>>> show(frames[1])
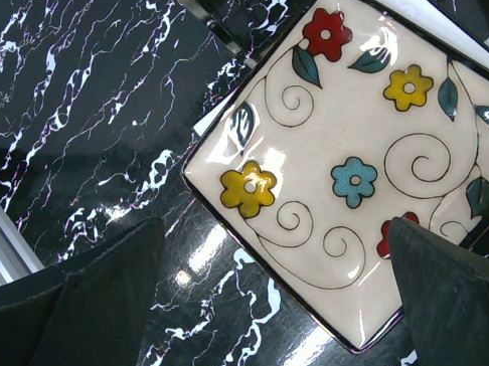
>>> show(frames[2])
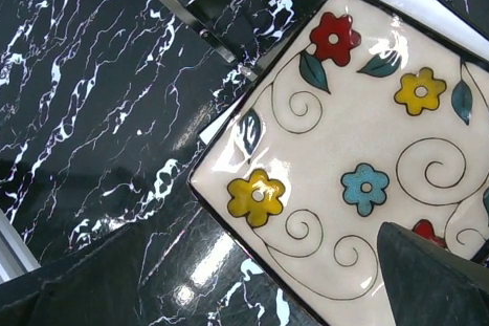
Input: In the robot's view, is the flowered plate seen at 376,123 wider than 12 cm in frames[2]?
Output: Yes
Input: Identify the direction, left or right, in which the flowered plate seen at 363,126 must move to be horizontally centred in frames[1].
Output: Left
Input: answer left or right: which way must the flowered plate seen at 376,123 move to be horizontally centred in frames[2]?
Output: Left
